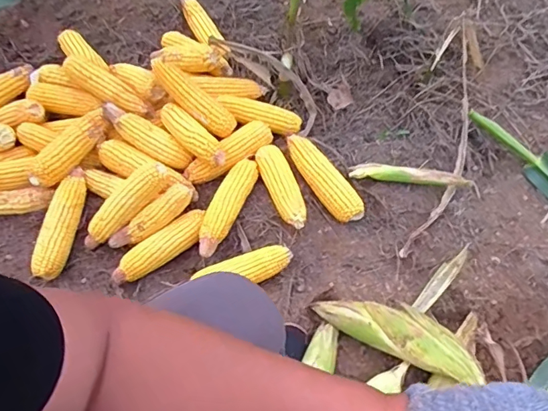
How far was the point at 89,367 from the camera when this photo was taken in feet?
0.980

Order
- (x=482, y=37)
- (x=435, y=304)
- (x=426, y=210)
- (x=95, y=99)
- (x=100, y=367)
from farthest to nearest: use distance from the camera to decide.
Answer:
(x=482, y=37), (x=95, y=99), (x=426, y=210), (x=435, y=304), (x=100, y=367)

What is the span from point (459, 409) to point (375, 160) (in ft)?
2.417

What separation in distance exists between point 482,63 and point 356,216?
523 mm

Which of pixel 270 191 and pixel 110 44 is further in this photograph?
pixel 110 44

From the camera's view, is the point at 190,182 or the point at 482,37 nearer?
the point at 190,182

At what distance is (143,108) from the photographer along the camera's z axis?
3.284ft

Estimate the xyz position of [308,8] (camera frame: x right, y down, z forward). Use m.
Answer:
(0.090, -0.515, 1.244)

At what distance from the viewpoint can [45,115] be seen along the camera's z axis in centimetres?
100.2

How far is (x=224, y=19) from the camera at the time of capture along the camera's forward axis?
116.8 centimetres

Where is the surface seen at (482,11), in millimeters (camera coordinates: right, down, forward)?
(516, -480, 1180)

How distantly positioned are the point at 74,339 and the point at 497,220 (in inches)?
32.37

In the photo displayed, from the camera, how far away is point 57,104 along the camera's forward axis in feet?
3.415

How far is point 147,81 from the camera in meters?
1.010

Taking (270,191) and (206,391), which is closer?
(206,391)

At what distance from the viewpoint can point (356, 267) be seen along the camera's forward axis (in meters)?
0.872

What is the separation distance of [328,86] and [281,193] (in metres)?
0.338

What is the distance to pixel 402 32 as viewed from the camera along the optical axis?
112.2 cm

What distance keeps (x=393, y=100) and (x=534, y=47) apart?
0.376 metres

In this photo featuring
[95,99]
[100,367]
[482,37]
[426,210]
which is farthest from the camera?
[482,37]

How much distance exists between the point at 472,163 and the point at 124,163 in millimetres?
700

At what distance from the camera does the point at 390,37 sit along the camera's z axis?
1118 millimetres

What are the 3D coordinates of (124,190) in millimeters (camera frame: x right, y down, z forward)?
(-268, -27, 852)
